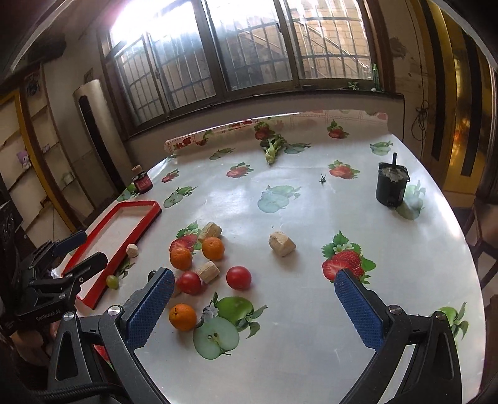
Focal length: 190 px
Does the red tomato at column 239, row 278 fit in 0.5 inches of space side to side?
No

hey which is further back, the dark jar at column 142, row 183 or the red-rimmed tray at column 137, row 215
The dark jar

